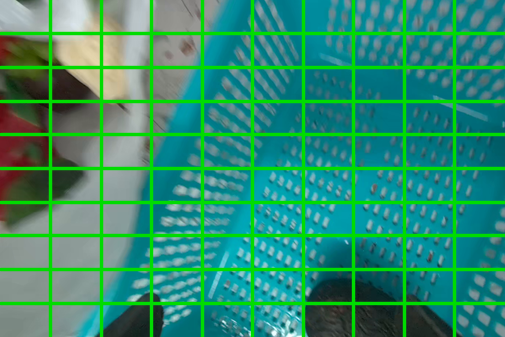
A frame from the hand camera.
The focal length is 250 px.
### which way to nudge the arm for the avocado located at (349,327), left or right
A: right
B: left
A: right

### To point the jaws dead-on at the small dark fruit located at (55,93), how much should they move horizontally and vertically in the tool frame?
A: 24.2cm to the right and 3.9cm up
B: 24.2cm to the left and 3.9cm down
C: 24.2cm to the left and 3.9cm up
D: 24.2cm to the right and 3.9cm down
C: 24.2cm to the left and 3.9cm up

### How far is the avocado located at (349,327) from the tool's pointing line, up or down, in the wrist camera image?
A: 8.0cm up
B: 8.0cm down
B: 8.0cm down

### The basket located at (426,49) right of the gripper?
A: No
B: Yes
B: Yes

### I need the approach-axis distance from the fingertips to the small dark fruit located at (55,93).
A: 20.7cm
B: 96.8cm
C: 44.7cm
A: 20.7cm

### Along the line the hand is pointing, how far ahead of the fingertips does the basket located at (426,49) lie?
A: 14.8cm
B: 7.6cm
A: 14.8cm

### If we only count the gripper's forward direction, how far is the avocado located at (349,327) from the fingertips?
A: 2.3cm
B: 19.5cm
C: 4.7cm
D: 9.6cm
C: 4.7cm

